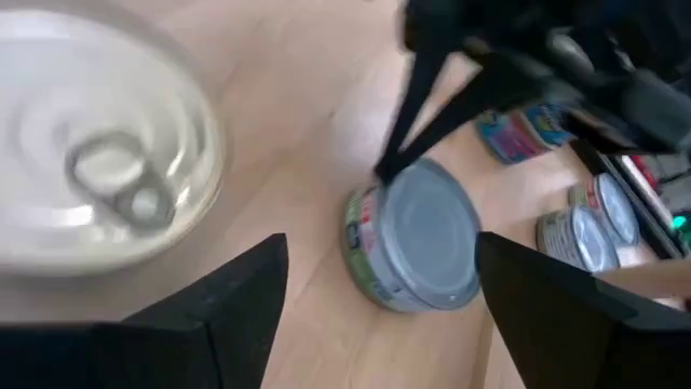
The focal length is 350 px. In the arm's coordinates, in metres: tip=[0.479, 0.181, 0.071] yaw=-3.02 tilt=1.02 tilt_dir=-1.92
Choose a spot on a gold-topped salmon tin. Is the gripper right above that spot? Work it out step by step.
Gold-topped salmon tin: pixel (103, 184)
Going straight down, the gripper lands at: (274, 297)
Offset right in the image ≈ -0.076 m
Offset up in the image ≈ 0.015 m
Image right, in the arm's axes = (cos(yaw), sin(yaw)) = (cos(-3.02), sin(-3.02)) = (-0.993, -0.121)
Image up, in the arm's axes = (-sin(yaw), cos(yaw)) = (0.121, -0.993)
Move = offset right × image right + offset up × image up = -0.076 × (-0.993, -0.121) + 0.015 × (0.121, -0.993) = (0.077, -0.006) m
New position = tip + move = (0.479, 0.181) + (0.077, -0.006) = (0.556, 0.175) m
Length of the move = √(0.077² + (-0.006)²) = 0.077 m
Lined up (within 0.02 m)? 0.077 ≥ 0.02, so no
